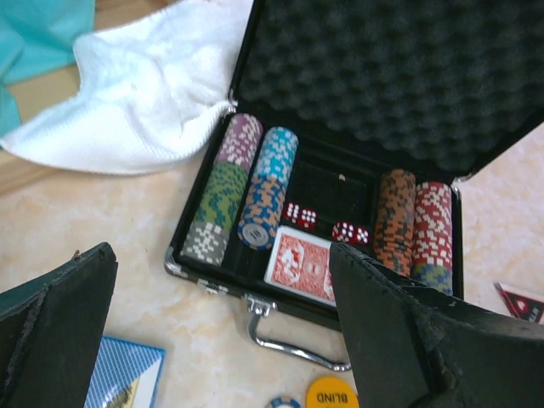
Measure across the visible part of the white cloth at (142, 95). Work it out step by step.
Actual size ≈ 24.7 cm
Opposite edges: (1, 145), (234, 63)
Size in pixels = √((234 − 1)² + (145 − 63)²) = 247 px
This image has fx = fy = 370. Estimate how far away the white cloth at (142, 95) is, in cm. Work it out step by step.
Distance = focal length × actual size / size in pixels = 370 × 24.7 / 247 = 37.0 cm
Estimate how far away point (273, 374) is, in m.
0.341
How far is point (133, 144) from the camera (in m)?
0.371
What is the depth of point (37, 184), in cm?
38.7
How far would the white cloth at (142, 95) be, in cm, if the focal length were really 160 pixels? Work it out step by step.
Distance = focal length × actual size / size in pixels = 160 × 24.7 / 247 = 16.0 cm
